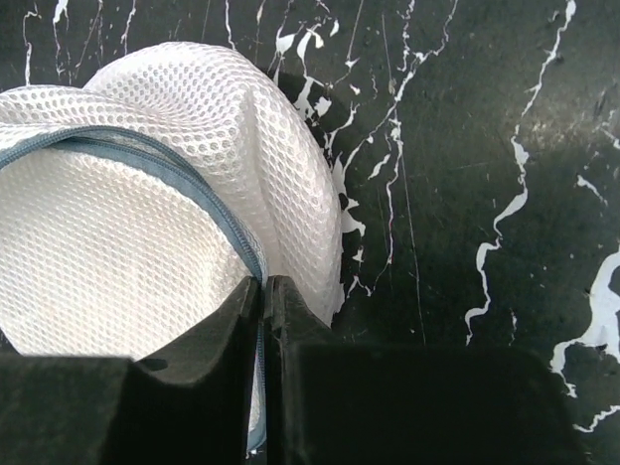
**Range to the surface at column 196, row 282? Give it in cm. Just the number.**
16.4

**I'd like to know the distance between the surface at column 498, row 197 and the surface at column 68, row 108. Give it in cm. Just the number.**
15.4

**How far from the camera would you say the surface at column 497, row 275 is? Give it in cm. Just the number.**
15.4

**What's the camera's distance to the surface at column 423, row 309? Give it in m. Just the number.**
0.168

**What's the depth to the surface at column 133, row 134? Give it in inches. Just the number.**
5.5

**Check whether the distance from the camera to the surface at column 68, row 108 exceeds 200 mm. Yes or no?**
no

